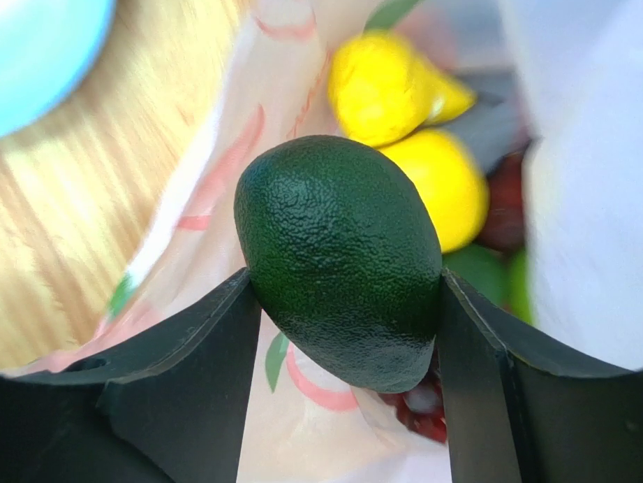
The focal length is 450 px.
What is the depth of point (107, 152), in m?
0.262
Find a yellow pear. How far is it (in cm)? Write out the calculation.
Location: (387, 85)
Opposite edges: (374, 30), (415, 129)
Apparent size = √((415 − 374)² + (129 − 30)²) = 107 px
Real size ≈ 6.2 cm
Depth = focal length × real size / apparent size = 450 × 6.2 / 107 = 26.1 cm
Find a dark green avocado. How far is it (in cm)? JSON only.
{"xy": [338, 257], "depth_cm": 11.4}
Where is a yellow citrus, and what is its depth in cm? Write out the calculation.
Location: (449, 179)
Opposite edges: (412, 135), (476, 235)
Apparent size = √((476 − 412)² + (235 − 135)²) = 119 px
Real size ≈ 7.3 cm
Depth = focal length × real size / apparent size = 450 × 7.3 / 119 = 27.6 cm
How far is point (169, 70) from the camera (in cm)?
26.1
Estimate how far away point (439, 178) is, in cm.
25.4
